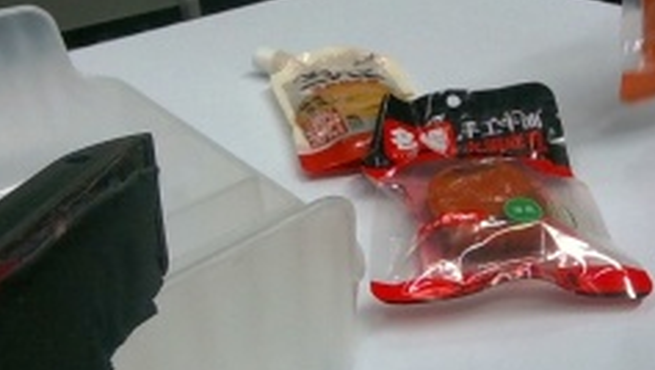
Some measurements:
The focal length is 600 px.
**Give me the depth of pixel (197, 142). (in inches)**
~10.5 inches

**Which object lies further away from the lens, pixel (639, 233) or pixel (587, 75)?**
Pixel (587, 75)

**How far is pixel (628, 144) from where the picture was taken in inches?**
~13.6 inches

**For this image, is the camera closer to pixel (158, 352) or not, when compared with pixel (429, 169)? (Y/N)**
Y

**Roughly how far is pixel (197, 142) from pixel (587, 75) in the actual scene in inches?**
~12.1 inches

